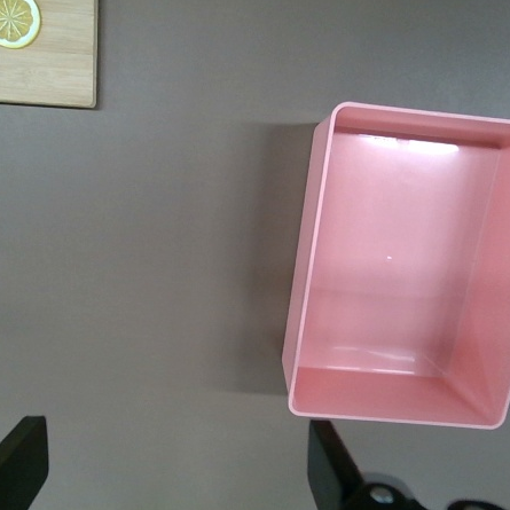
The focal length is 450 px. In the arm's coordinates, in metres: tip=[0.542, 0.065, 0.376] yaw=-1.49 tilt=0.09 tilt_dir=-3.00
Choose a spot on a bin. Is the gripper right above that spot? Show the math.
Bin: at (300, 288)
Where the gripper would land: (197, 252)
Gap right in the picture ≈ 0.110 m
Gap up in the picture ≈ -0.028 m
Picture right, in the arm's axes = (cos(yaw), sin(yaw)) = (cos(-1.49), sin(-1.49)) = (0.081, -0.997)
Picture up, in the arm's axes = (-sin(yaw), cos(yaw)) = (0.997, 0.081)
Move = gap right × picture right + gap up × picture up = 0.110 × (0.081, -0.997) + (-0.028) × (0.997, 0.081) = (-0.019, -0.112) m
New position = tip + move = (0.542, 0.065) + (-0.019, -0.112) = (0.523, -0.047) m
Distance to move = √((-0.019)² + (-0.112)²) = 0.114 m
Lined up (within 0.02 m)? 0.114 ≥ 0.02, so no
